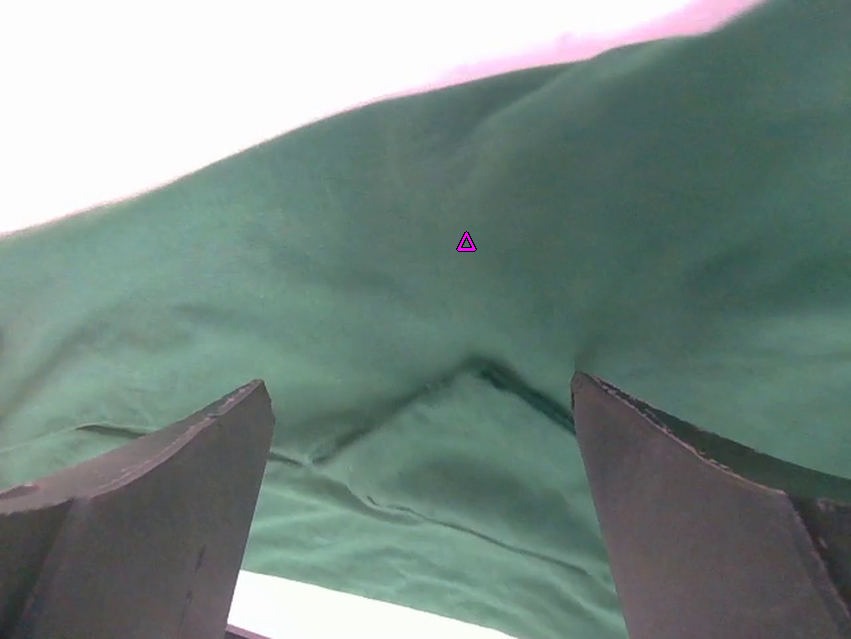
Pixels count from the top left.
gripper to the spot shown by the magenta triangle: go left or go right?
Right.
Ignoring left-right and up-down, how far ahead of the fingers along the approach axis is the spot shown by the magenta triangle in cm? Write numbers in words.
Four centimetres.
